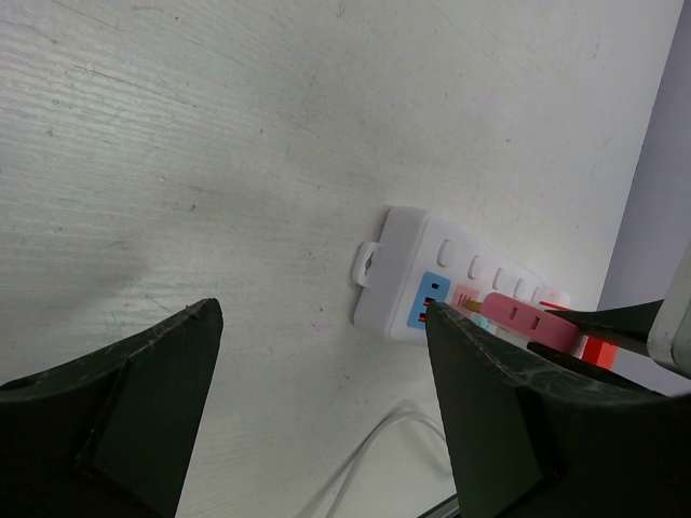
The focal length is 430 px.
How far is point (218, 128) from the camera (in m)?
0.17
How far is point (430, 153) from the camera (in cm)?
27.3
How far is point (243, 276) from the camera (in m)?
0.20
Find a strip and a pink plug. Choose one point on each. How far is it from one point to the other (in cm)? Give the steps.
Strip: at (394, 270), depth ~ 24.1 cm
Pink plug: at (529, 321), depth ~ 23.3 cm
Difference across the image ~ 7.9 cm
Depth difference = 24.1 - 23.3 = 0.8 cm
Distance = sqrt(difference across the image**2 + depth difference**2) = sqrt(7.9**2 + 0.8**2) = 7.9 cm
